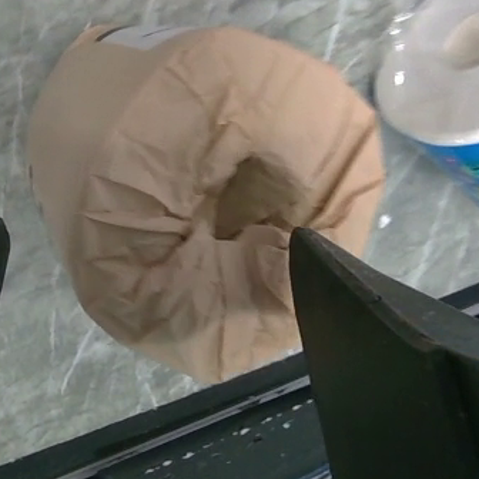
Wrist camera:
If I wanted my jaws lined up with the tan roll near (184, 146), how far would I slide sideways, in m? About 0.010 m right.
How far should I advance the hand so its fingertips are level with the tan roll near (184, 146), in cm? Roughly 1.9 cm ahead of the tips.
